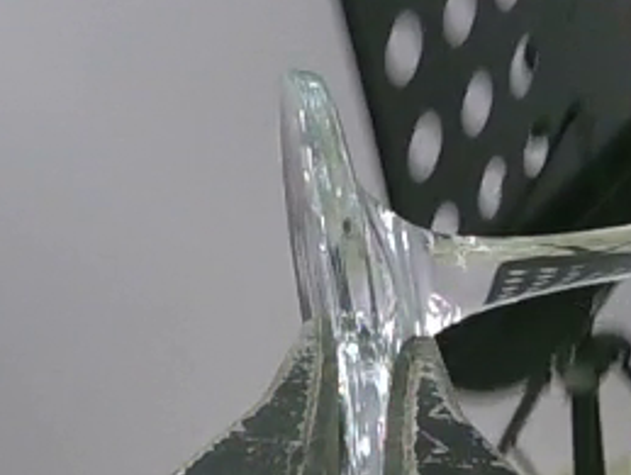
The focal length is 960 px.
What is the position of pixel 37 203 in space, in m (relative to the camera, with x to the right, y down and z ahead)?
(-0.214, -0.027, 0.769)

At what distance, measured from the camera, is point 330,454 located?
0.094 metres

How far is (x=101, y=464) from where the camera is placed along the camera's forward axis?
904 millimetres

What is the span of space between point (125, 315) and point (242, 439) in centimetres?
74.5

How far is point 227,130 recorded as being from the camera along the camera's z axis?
746 millimetres

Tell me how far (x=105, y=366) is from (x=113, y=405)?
43 millimetres

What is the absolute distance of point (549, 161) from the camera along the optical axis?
47.3 cm

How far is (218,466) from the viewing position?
3.61 inches

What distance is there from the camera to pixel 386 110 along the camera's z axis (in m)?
0.375

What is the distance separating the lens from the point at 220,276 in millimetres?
814

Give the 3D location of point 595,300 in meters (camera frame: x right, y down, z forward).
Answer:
(0.139, 0.031, 0.460)

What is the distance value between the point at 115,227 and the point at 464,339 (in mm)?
422

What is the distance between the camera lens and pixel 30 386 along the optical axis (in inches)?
33.69

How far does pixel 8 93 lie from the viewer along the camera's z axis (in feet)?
2.366

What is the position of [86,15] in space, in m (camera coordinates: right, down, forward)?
(-0.160, -0.157, 0.694)
